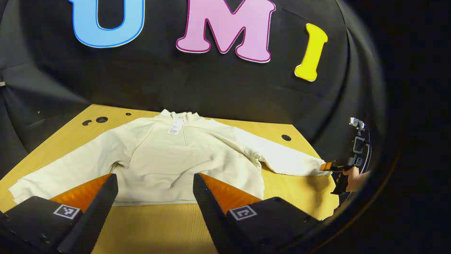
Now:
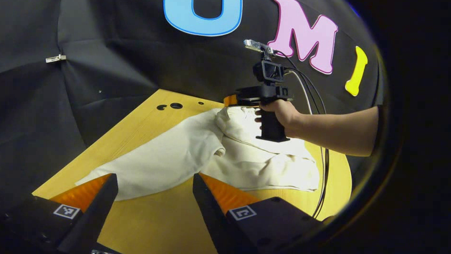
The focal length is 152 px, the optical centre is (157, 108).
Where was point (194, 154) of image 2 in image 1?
[98, 167]
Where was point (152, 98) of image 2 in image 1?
[81, 114]
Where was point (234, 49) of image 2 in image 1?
[142, 56]
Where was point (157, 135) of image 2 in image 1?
[73, 149]
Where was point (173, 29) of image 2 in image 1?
[83, 45]
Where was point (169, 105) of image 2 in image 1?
[95, 120]
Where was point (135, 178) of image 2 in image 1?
[49, 188]
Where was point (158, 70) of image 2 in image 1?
[83, 86]
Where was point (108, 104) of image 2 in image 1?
[47, 123]
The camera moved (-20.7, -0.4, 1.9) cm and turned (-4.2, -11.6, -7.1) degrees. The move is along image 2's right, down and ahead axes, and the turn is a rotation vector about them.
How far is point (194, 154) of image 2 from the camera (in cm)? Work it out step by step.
Match in image 1: (98, 167)
Lens distortion: too large to triangulate
Depth by eye ≈ 40.3 cm
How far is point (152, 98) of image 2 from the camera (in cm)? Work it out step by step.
Match in image 1: (81, 114)
Lens distortion: too large to triangulate
Depth by eye ≈ 75.2 cm
